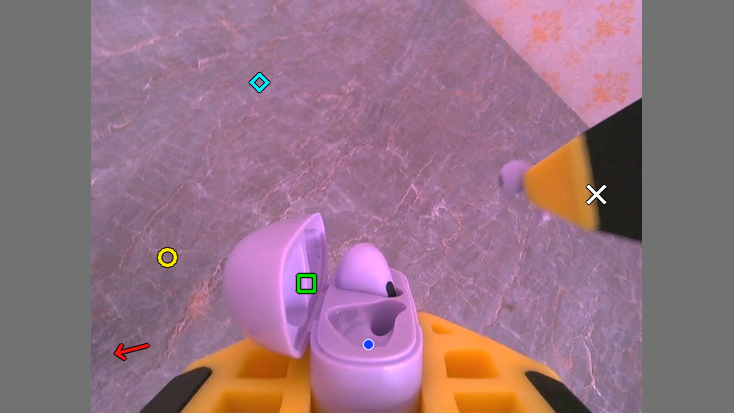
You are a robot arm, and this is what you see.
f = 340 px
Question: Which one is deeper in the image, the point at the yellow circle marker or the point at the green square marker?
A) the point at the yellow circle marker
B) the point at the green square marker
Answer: A

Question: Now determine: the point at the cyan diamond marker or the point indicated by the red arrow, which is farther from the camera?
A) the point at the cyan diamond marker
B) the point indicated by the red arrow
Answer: A

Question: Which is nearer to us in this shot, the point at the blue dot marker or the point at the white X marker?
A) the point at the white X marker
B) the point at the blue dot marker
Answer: B

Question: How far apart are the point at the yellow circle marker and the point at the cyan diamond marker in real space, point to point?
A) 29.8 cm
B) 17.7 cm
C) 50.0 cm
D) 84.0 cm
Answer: B

